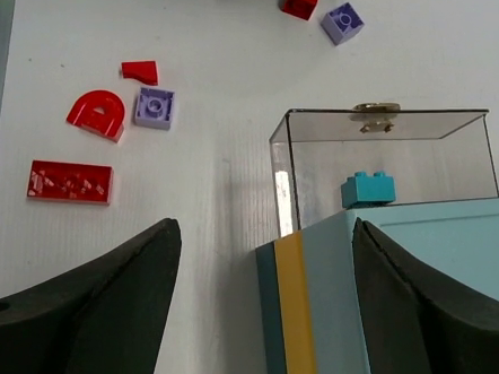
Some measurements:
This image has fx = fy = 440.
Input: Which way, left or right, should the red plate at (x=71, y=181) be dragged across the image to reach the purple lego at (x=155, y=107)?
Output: right
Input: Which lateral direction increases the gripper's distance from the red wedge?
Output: right
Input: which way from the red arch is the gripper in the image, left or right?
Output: right
